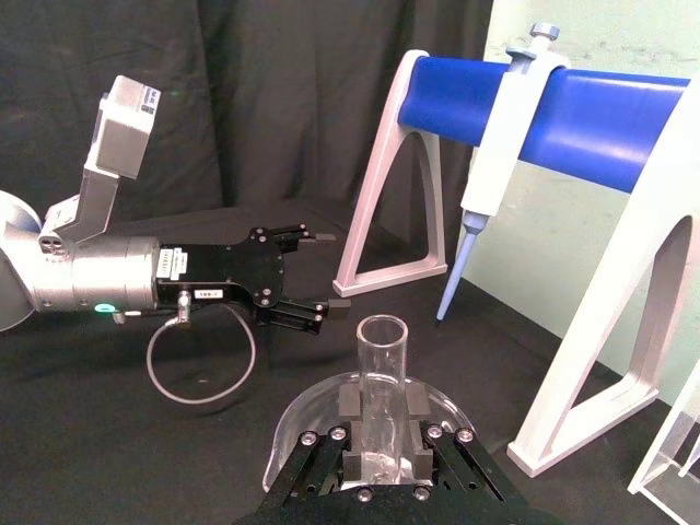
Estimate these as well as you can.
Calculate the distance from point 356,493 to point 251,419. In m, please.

0.278 m

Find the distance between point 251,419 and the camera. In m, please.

0.355 m

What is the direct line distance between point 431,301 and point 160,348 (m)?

0.312 m

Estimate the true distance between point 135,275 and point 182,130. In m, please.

0.439 m

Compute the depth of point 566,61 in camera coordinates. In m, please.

0.311 m

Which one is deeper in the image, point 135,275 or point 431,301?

point 431,301

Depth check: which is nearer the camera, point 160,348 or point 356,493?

point 356,493

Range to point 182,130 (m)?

0.678 m

